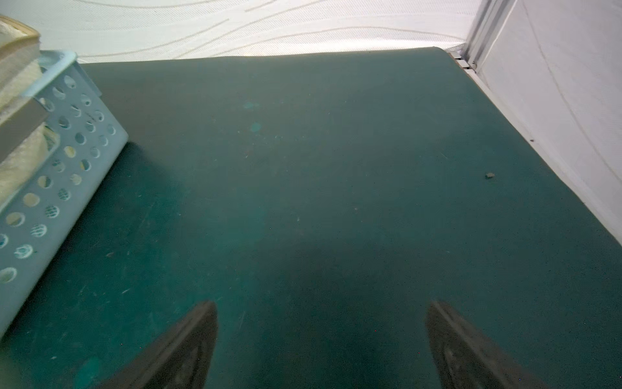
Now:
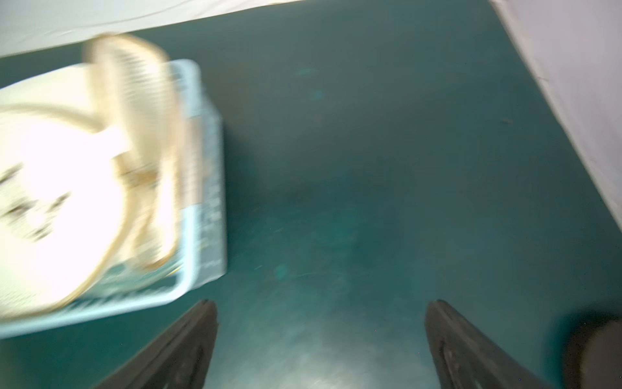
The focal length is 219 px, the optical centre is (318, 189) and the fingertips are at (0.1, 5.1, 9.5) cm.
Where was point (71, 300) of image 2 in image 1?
out of view
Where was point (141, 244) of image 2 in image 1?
out of view
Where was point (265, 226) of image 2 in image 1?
[108, 282]
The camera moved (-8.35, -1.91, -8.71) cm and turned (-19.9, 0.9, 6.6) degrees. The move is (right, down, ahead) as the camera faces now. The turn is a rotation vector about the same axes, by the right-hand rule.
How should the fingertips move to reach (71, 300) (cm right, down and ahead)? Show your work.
In image 1: out of view, so can't triangulate
Estimated depth ≈ 17.8 cm
Right of the camera ≈ -20.2 cm
Down from the camera ≈ 8.4 cm
From the fingertips = (right, down, depth) − fingertips = (-20.2, 8.4, 17.8) − (0.1, 5.1, 9.5) = (-20.3, 3.3, 8.3) cm
If I closed now, would that point be between the fingertips? no
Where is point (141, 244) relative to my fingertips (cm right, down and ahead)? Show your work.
In image 1: out of view, so can't triangulate
Estimated depth ≈ 19.2 cm
Right of the camera ≈ -15.7 cm
Down from the camera ≈ 4.6 cm
From the fingertips = (right, down, depth) − fingertips = (-15.7, 4.6, 19.2) − (0.1, 5.1, 9.5) = (-15.8, -0.5, 9.7) cm
If I closed now, would that point be between the fingertips? no
